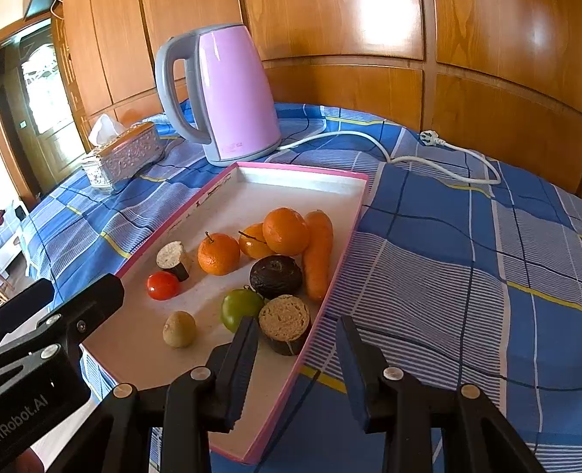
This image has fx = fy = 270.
what depth is the carrot at [319, 252] at
[cm]
=> 21.4 cm
Please determine whether the dark round fruit at [276, 277] is closer to the camera than the pink-rimmed tray at [285, 391].
=> no
Verify: point [228, 179] has smaller depth from the camera than the green fruit at [239, 307].
=> no
distance from camera to point [431, 65], in cm?
=> 36.4 cm
For point [191, 57] and point [91, 373], which is farther from the camera?
=> point [191, 57]
So how far is the green fruit at [239, 307] from the dark round fruit at [276, 277], in cm?
=> 3.9 cm
Which is the more faraway one, point [401, 316] or point [447, 60]?
=> point [447, 60]
Let me know the depth of point [312, 314]. [cm]
=> 19.3 cm
